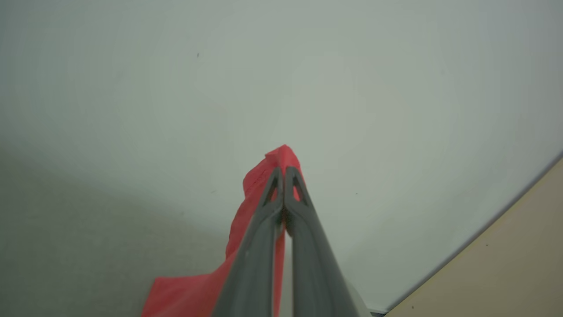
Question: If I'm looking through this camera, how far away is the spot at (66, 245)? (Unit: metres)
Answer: about 0.195 m

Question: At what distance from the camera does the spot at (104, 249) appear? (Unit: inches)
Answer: about 8.6 in

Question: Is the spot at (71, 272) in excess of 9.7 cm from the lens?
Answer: yes

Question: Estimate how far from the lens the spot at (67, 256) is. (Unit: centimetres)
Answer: about 18.9 cm

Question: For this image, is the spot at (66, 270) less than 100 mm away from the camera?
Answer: no

